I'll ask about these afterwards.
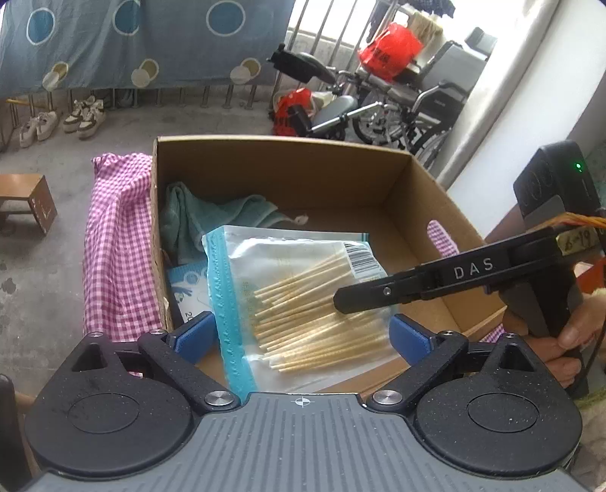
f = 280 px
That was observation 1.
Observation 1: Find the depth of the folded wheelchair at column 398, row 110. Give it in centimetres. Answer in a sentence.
The depth of the folded wheelchair at column 398, row 110 is 104.2 centimeters.

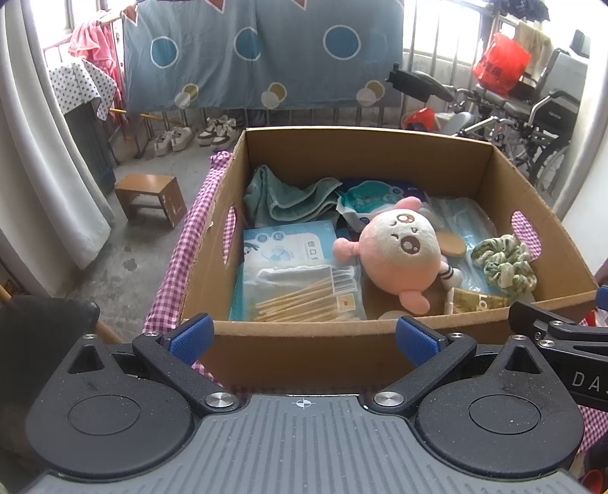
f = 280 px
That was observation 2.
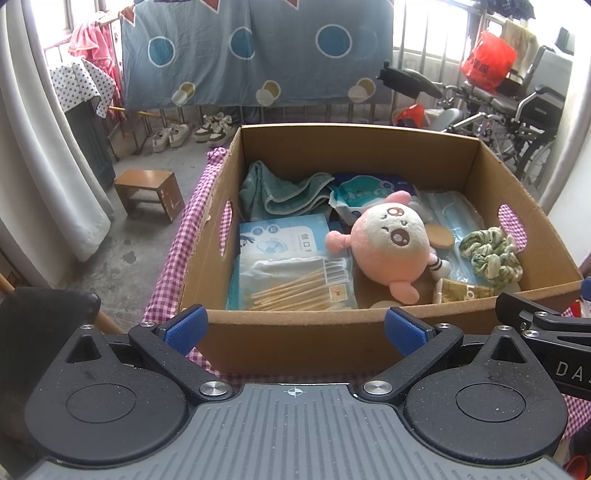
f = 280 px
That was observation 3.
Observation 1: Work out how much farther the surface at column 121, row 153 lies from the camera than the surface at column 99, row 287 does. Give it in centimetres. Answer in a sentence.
The front-to-back separation from the surface at column 99, row 287 back to the surface at column 121, row 153 is 80.5 centimeters.

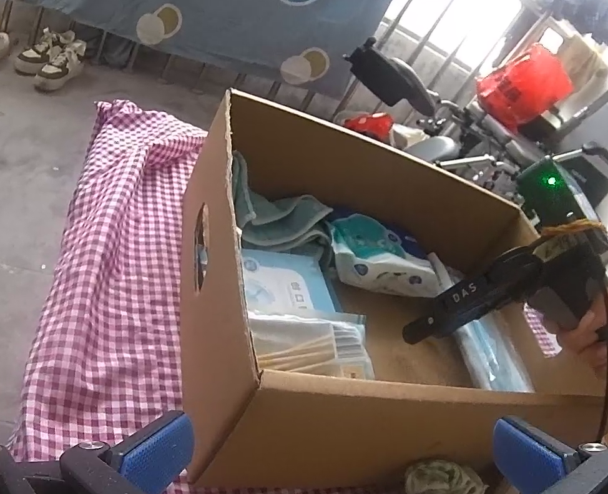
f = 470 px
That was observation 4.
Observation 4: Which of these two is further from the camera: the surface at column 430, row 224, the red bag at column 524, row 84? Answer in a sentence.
Comparing how far the surface at column 430, row 224 and the red bag at column 524, row 84 are from the camera, the farther is the red bag at column 524, row 84.

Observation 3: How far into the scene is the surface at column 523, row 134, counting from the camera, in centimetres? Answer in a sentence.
The depth of the surface at column 523, row 134 is 80.7 centimeters.

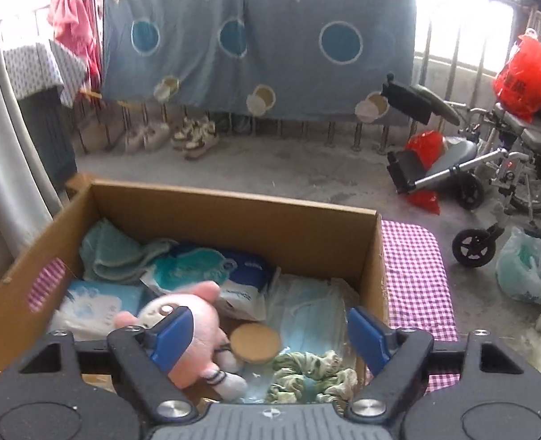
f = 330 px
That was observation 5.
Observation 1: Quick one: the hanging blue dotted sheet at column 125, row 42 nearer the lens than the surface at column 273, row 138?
No.

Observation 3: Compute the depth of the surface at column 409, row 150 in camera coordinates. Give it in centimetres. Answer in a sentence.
Looking through the camera, the surface at column 409, row 150 is about 35.5 centimeters away.

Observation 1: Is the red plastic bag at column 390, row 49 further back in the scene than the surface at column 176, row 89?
No.

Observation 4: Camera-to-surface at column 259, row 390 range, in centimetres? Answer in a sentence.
The picture puts the surface at column 259, row 390 at a depth of 17.1 centimeters.

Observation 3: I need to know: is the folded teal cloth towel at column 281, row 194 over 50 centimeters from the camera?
No.

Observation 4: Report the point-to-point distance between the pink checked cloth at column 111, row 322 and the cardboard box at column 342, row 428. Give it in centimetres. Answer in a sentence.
The distance from the pink checked cloth at column 111, row 322 to the cardboard box at column 342, row 428 is 17.0 centimeters.

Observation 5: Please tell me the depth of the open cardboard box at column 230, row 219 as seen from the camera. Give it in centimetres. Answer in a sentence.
Seen from the camera, the open cardboard box at column 230, row 219 lies at a depth of 37.5 centimeters.

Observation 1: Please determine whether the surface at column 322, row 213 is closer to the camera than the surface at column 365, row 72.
Yes.

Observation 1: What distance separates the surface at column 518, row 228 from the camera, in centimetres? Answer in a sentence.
Along the camera's viewing axis, the surface at column 518, row 228 is 95.1 centimeters out.

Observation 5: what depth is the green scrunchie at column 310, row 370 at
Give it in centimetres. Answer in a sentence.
Seen from the camera, the green scrunchie at column 310, row 370 lies at a depth of 26.2 centimeters.

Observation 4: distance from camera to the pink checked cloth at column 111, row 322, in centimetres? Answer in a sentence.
The camera sees the pink checked cloth at column 111, row 322 at a depth of 28.8 centimeters.

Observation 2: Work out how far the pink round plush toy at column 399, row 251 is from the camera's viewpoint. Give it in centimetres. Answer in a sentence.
The pink round plush toy at column 399, row 251 lies at roughly 25.4 centimeters from the camera.

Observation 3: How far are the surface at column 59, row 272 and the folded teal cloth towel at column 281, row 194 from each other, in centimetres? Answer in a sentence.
The surface at column 59, row 272 and the folded teal cloth towel at column 281, row 194 sit about 105.8 centimeters from each other.

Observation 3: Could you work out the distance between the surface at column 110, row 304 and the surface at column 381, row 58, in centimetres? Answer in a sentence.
The real-world distance between the surface at column 110, row 304 and the surface at column 381, row 58 is approximately 179.7 centimeters.

